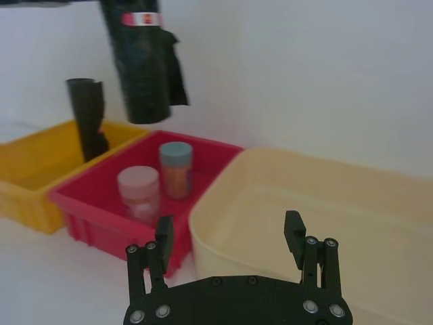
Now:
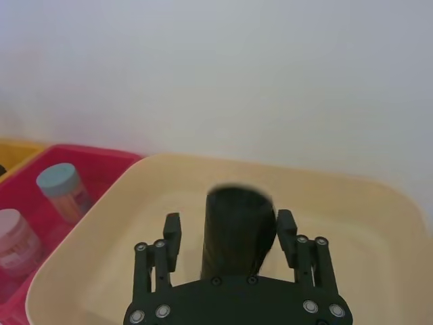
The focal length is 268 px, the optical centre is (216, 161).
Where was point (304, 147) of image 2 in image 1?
[402, 155]
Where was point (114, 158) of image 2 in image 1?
[217, 147]
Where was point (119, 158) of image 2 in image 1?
[222, 148]
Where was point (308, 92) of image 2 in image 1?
[419, 105]
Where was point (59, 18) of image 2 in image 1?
[211, 23]
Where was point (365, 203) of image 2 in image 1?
out of view
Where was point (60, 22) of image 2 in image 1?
[210, 27]
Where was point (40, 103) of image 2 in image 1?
hidden
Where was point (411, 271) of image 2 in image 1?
out of view
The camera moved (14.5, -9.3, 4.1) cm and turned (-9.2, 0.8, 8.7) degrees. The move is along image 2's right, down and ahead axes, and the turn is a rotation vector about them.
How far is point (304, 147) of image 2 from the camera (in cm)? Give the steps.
Same point in image 1: (402, 155)
Lens distortion: small
Without the rotation = (402, 155) rotated by (9.2, -0.8, -8.7) degrees = (395, 83)
Shift in x = 395 − 304 = 91 px
Pixels from centre = 395 − 216 = 179 px
Depth = (focal length × move right − pixels from centre × move ahead) ÷ shift = (268 × 14.5 − 179 × 4.1) ÷ 91 = (3886 − 733.9) ÷ 91 = 3152.1 ÷ 91 = 34.6 cm
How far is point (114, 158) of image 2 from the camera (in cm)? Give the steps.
Same point in image 1: (217, 147)
Lens distortion: small
Without the rotation = (217, 147) rotated by (9.2, -0.8, -8.7) degrees = (208, 104)
Shift in x = 208 − 114 = 94 px
Pixels from centre = 208 − 216 = -8 px
Depth = (focal length × move right − pixels from centre × move ahead) ÷ shift = (268 × 14.5 − (-8) × 4.1) ÷ 94 = (3886 − (-32.8)) ÷ 94 = 3918.8 ÷ 94 = 41.7 cm
